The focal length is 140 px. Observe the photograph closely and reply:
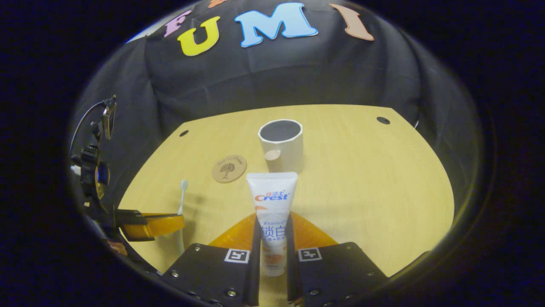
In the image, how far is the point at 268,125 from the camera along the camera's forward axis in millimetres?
250

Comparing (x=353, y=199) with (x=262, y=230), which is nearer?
(x=262, y=230)

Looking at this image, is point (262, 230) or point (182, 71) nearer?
point (262, 230)

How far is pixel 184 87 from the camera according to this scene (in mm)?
578

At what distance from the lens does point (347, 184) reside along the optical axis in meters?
0.221

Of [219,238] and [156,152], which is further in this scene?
[156,152]

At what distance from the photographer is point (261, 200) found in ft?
0.381

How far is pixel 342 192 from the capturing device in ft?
0.695

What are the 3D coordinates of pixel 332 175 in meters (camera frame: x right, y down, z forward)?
(0.116, 0.041, 0.245)

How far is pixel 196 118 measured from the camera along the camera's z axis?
28.81 inches

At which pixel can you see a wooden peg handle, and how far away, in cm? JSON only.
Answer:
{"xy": [273, 154], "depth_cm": 18.0}

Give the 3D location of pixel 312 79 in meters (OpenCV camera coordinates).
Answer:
(0.168, -0.375, 0.478)

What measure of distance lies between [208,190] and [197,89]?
66.8 centimetres

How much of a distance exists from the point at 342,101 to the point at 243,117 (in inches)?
17.72

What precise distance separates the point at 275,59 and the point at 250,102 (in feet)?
0.887

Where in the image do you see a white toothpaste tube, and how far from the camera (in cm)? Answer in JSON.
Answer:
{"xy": [271, 209], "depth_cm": 11.6}

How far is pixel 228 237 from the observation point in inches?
3.42

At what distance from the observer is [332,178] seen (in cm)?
24.0

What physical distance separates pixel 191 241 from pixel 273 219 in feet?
0.659
